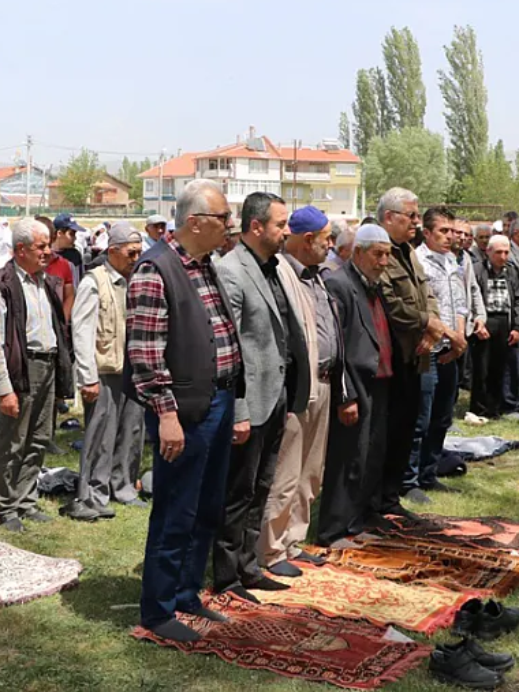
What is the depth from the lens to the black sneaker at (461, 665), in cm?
485.5
